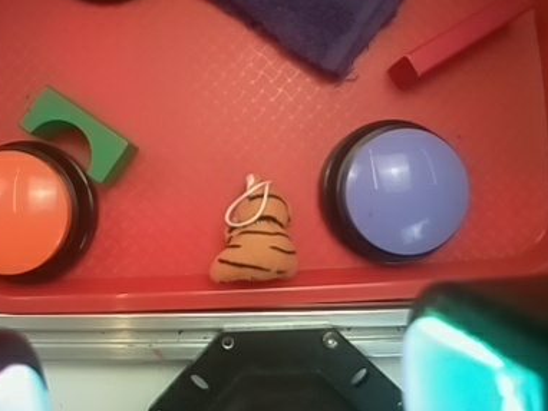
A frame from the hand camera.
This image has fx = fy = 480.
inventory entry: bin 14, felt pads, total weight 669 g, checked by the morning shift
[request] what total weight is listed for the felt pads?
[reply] the felt pads are listed at 669 g.
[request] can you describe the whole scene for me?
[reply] it's a view down onto a red textured tray with a few items spread out on it, including two big round push buttons, a couple of blocks, a folded cloth and a small tiger-striped plush piece. along the bottom there's a metal rail and a black bracket outside the tray. parts of the gripper poke in at the lower corners, with a teal glow on the right one.
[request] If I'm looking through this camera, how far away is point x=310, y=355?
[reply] 285 mm
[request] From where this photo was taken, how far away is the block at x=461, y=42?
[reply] 288 mm
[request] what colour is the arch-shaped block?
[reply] green
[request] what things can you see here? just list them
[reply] there's a purple cloth, a green arch block, a long red block, a small striped plush piece with a white loop, an orange dome button and a bluish purple dome button, all on a red tray.
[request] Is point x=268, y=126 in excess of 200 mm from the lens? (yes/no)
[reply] yes
